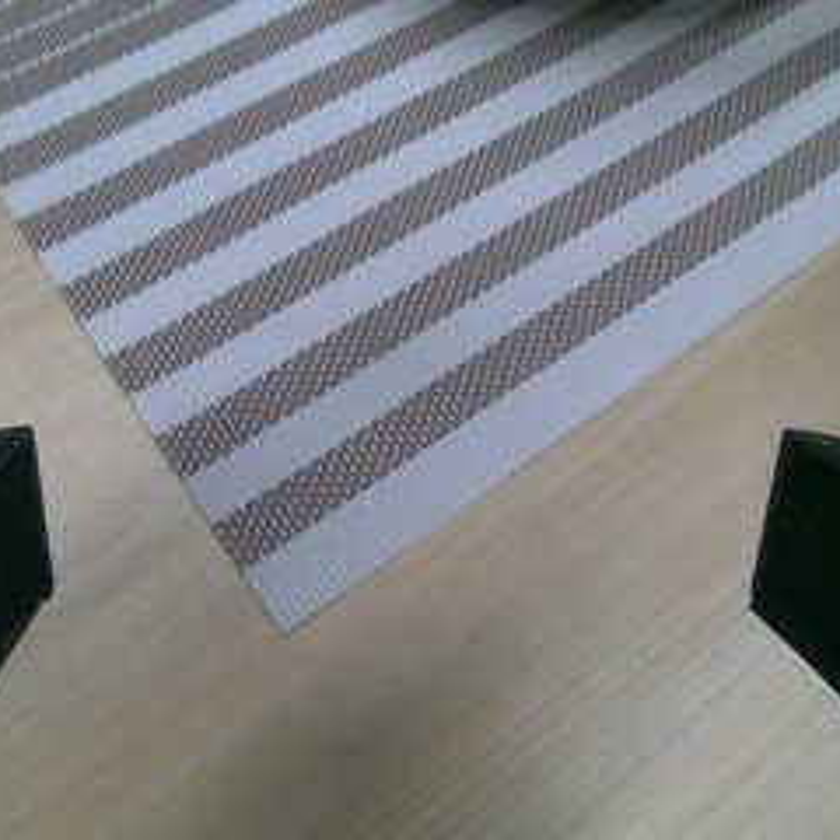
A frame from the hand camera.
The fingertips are 4.4 centimetres off the tabletop.
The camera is 15.2 centimetres above the tabletop.
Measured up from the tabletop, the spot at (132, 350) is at 0.0 centimetres.
